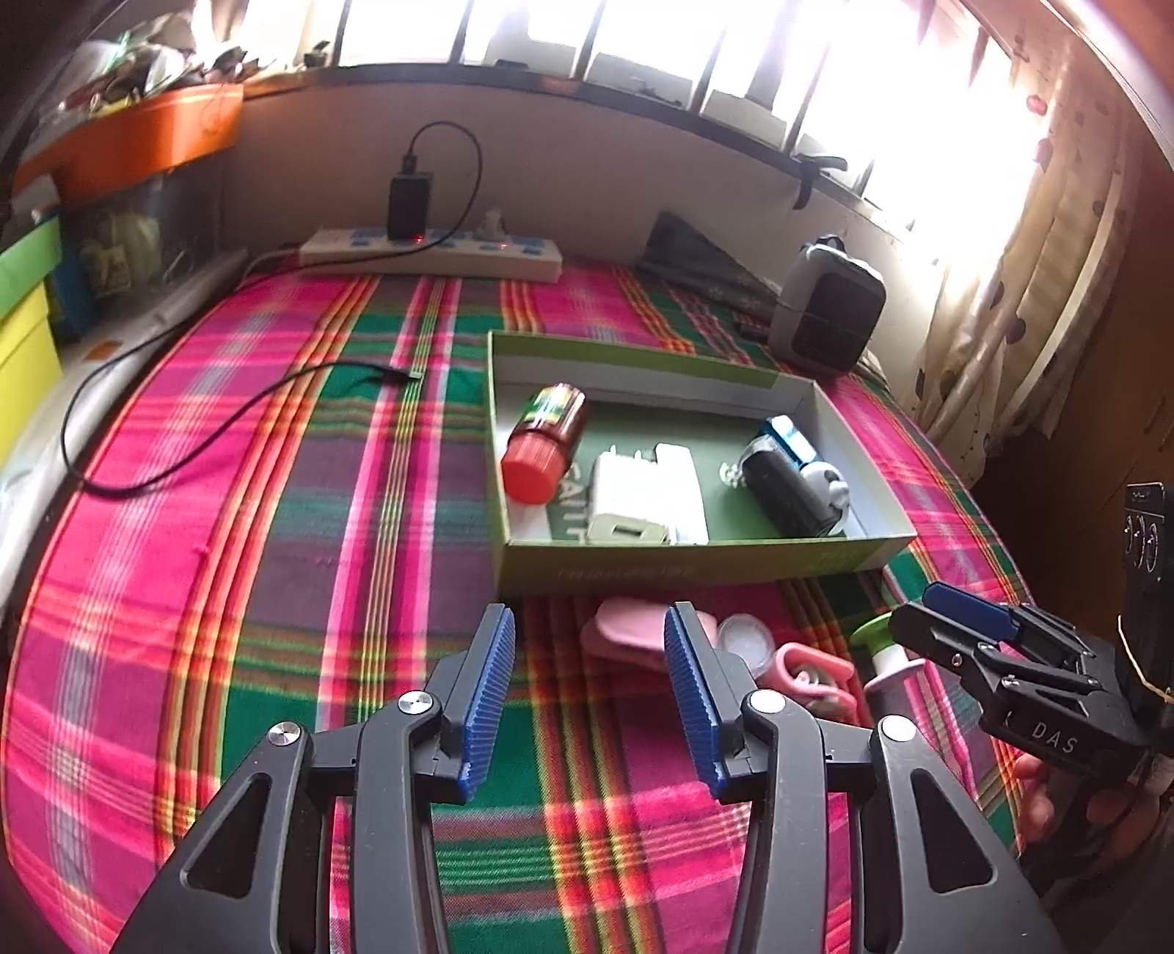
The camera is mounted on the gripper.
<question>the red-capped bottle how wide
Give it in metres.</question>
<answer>About 0.028 meters.</answer>
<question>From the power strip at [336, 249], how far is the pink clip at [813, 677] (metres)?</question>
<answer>About 0.467 meters.</answer>
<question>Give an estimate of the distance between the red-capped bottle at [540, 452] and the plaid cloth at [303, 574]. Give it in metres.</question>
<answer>About 0.111 meters.</answer>
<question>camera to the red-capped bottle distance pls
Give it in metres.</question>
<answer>About 0.188 meters.</answer>
